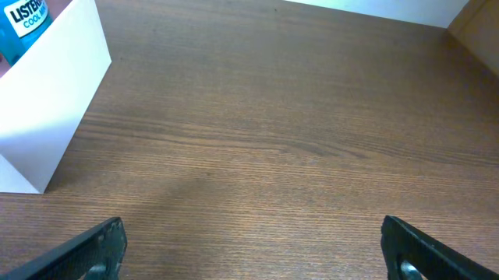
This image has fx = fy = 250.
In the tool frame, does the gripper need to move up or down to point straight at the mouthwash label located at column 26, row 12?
up
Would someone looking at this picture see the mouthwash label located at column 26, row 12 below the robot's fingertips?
no
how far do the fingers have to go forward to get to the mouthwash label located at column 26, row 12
6.4 in
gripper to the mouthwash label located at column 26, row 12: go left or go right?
left
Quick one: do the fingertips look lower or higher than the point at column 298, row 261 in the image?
higher
